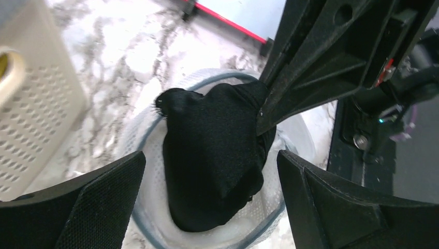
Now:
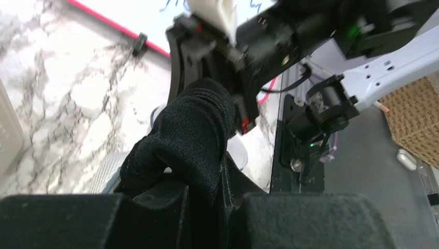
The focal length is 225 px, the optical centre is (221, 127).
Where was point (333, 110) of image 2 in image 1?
[421, 75]
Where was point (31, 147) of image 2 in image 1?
[92, 107]
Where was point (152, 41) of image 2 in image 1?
[202, 4]
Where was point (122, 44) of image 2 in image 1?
[173, 9]
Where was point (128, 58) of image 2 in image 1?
[178, 23]
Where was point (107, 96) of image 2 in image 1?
[158, 61]
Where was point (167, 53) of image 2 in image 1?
[217, 15]
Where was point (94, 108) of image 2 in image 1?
[146, 73]
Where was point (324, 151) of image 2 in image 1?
[397, 127]
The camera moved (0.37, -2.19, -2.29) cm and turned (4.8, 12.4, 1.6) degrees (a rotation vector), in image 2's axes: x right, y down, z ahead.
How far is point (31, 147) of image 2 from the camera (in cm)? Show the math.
Same point in image 1: (92, 107)
Lens distortion: small
With the camera's turn undone = (92, 107) rotated by (-4.8, -12.4, -1.6) degrees = (17, 129)
Shift in y = 129 - 147 = -18 px
Pixels from centre = 129 - 127 = 2 px
Depth = (focal length * move down - pixels from centre * move ahead) / shift = (225 * (-2.19) - 2 * (-2.29)) / (-18) = (-492.75 - (-4.58)) / (-18) = -488.17 / (-18) = 27.1 cm
